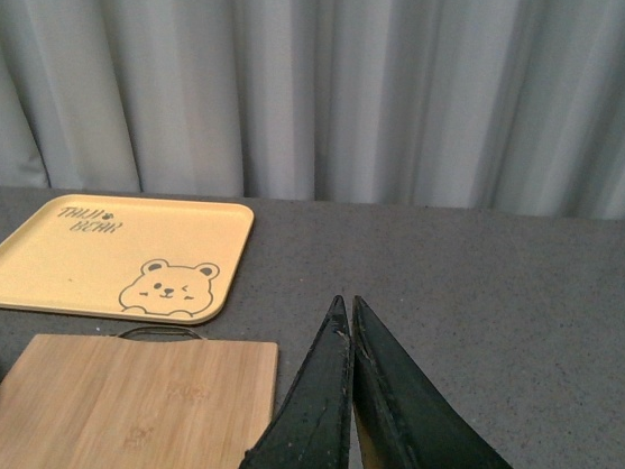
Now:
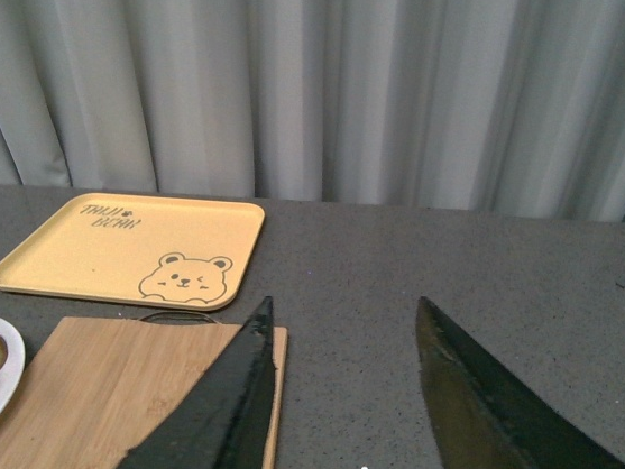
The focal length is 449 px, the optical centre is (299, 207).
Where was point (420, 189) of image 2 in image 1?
[417, 186]
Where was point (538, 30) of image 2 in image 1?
[542, 18]
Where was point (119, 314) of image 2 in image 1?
[97, 329]
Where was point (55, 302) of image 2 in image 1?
[28, 316]
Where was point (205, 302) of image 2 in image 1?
[190, 314]
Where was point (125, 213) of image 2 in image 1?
[105, 216]
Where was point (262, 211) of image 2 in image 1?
[250, 212]
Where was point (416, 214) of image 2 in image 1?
[413, 214]
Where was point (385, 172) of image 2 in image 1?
[380, 169]
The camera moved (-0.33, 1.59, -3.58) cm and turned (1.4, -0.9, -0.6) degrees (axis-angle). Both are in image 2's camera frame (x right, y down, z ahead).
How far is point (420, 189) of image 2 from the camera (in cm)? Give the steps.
In image 1: (417, 186)
Lens distortion: small
Without the rotation = (417, 186) rotated by (-1.4, 0.9, 0.6) degrees = (425, 198)
Parallax in y = 198 - 189 = 9 px, too small to triangulate
Depth by eye ≈ 74.7 cm
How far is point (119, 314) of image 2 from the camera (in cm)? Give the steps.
In image 1: (97, 329)
Lens distortion: small
Without the rotation = (97, 329) rotated by (-1.4, 0.9, 0.6) degrees = (103, 338)
Parallax in y = 338 - 314 = 24 px
Pixels from centre = 338 - 207 = 131 px
Depth = (focal length · move down - pixels from centre · move ahead) / parallax = (449 · 1.59 - 131 · (-3.58)) / 24 = (713.91 - (-468.98)) / 24 = 1182.89 / 24 = 49.3 cm
